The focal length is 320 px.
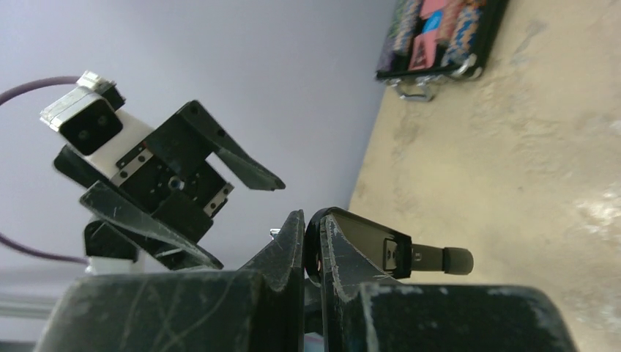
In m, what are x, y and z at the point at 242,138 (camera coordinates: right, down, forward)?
(-0.170, -0.096, 0.726)

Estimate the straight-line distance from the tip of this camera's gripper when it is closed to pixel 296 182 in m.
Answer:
0.642

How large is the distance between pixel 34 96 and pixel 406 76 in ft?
2.331

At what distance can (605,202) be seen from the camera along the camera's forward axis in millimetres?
277

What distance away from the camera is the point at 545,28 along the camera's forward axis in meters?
0.369

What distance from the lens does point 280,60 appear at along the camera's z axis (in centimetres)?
70.0

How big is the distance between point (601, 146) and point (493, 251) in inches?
6.00

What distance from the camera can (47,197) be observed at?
0.660 meters

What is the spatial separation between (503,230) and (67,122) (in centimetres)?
43.7

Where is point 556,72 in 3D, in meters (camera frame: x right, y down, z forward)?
(0.264, -0.118, 0.346)

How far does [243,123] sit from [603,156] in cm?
61.7

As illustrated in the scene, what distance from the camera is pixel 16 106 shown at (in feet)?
1.984

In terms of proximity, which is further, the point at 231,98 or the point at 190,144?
the point at 231,98

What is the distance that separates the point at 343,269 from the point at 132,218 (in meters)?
0.230

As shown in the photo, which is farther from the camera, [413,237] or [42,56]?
[42,56]

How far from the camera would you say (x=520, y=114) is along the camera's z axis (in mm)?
377

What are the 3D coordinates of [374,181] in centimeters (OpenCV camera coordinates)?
(12.5, 0.2, 68.8)

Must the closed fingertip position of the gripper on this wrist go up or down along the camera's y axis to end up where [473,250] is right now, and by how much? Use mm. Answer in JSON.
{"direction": "down", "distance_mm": 63}

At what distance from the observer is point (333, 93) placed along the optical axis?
0.749m

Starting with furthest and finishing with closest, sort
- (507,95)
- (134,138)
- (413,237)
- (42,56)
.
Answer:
(42,56) > (413,237) > (507,95) > (134,138)

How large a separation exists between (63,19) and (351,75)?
1.906ft

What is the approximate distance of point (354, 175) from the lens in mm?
822

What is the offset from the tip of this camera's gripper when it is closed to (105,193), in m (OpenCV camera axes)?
(-0.167, -0.016, 0.104)

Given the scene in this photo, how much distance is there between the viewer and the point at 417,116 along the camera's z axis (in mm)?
584

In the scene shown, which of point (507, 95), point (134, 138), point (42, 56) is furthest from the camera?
point (42, 56)

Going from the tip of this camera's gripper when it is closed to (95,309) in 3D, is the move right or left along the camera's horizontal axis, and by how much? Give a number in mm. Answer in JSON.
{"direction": "left", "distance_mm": 20}

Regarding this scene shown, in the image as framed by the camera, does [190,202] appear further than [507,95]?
No
